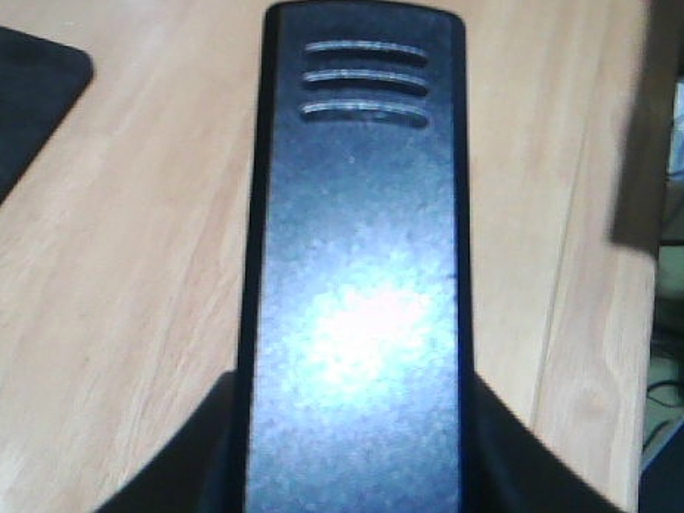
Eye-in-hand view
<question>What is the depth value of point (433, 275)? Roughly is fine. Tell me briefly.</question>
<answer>I'd estimate 4 inches.</answer>
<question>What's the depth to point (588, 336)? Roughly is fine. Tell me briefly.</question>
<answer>12 inches from the camera.</answer>
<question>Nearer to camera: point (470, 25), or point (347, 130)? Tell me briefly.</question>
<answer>Point (347, 130), by the look of it.</answer>
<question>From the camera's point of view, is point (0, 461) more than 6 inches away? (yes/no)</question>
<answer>yes</answer>
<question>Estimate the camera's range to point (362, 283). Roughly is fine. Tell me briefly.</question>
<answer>The camera is 4 inches from point (362, 283).</answer>
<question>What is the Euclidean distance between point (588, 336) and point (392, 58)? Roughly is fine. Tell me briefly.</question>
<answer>About 9 inches, straight-line.</answer>
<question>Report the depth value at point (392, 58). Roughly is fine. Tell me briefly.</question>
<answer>Roughly 4 inches from the viewpoint.</answer>
